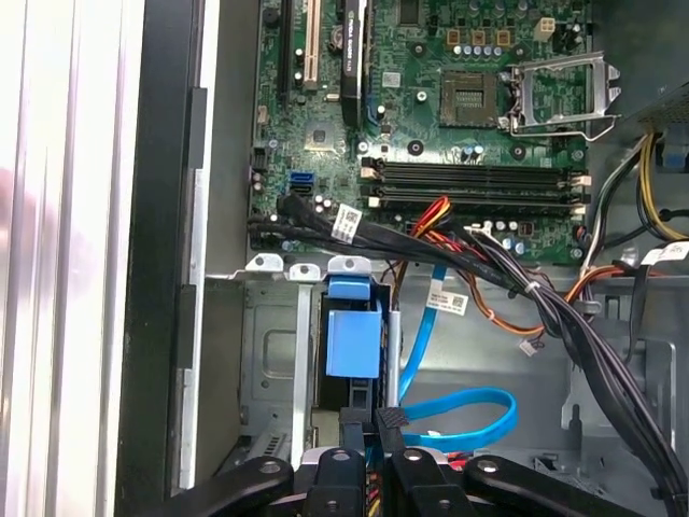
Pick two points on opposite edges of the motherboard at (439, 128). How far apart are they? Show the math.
Actual span: about 23.3 cm
Opposite edges: (255, 124), (585, 132)
Span in the image = sqrt((585 - 255)^2 + (132 - 124)^2) = 330 px
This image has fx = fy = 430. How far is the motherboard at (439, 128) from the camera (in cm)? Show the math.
Depth = focal length * actual span / span in the image = 430 * 23.3 / 330 = 30.4 cm
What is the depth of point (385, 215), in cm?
31.0
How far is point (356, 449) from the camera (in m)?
0.127
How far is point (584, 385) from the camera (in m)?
0.260
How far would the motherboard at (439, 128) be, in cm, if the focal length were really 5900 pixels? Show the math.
Depth = focal length * actual span / span in the image = 5900 * 23.3 / 330 = 416.6 cm
